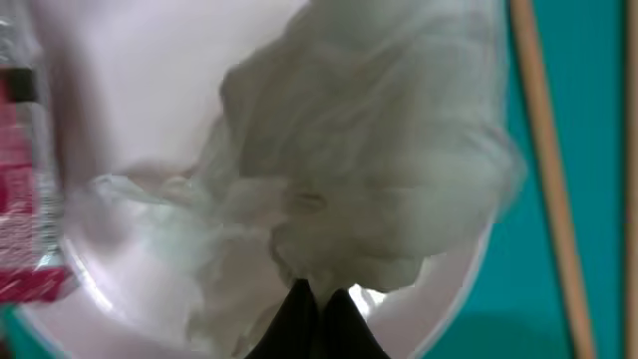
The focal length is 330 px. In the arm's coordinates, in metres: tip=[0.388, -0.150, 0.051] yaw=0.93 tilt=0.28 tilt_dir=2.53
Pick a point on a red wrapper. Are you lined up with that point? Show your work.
Red wrapper: at (30, 210)
Spot straight below the gripper: (318, 245)
Offset right in the picture ≈ -0.096 m
Offset up in the picture ≈ 0.020 m
Picture right, in the arm's axes = (cos(yaw), sin(yaw)) = (cos(0.93), sin(0.93)) = (0.598, 0.802)
Picture up, in the arm's axes = (-sin(yaw), cos(yaw)) = (-0.802, 0.598)
Move = offset right × picture right + offset up × picture up = -0.096 × (0.598, 0.802) + 0.020 × (-0.802, 0.598) = (-0.073, -0.065) m
New position = tip + move = (0.388, -0.150) + (-0.073, -0.065) = (0.315, -0.215) m
Distance to move = √((-0.073)² + (-0.065)²) = 0.098 m
Lined up (within 0.02 m)? 0.098 ≥ 0.02, so no
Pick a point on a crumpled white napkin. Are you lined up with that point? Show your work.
Crumpled white napkin: at (379, 170)
Spot straight below the gripper: (318, 245)
Offset right in the picture ≈ 0.024 m
Offset up in the picture ≈ 0.031 m
Picture right, in the arm's axes = (cos(yaw), sin(yaw)) = (cos(0.93), sin(0.93)) = (0.598, 0.802)
Picture up, in the arm's axes = (-sin(yaw), cos(yaw)) = (-0.802, 0.598)
Move = offset right × picture right + offset up × picture up = 0.024 × (0.598, 0.802) + 0.031 × (-0.802, 0.598) = (-0.011, 0.038) m
New position = tip + move = (0.388, -0.150) + (-0.011, 0.038) = (0.377, -0.112) m
Distance to move = √((-0.011)² + 0.038²) = 0.040 m
Lined up (within 0.02 m)? 0.040 ≥ 0.02, so no
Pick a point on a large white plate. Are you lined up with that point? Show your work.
Large white plate: at (151, 91)
Spot straight below the gripper: (318, 245)
Offset right in the picture ≈ -0.066 m
Offset up in the picture ≈ 0.062 m
Picture right, in the arm's axes = (cos(yaw), sin(yaw)) = (cos(0.93), sin(0.93)) = (0.598, 0.802)
Picture up, in the arm's axes = (-sin(yaw), cos(yaw)) = (-0.802, 0.598)
Move = offset right × picture right + offset up × picture up = -0.066 × (0.598, 0.802) + 0.062 × (-0.802, 0.598) = (-0.089, -0.016) m
New position = tip + move = (0.388, -0.150) + (-0.089, -0.016) = (0.299, -0.166) m
Distance to move = √((-0.089)² + (-0.016)²) = 0.090 m
Lined up (within 0.02 m)? 0.090 ≥ 0.02, so no
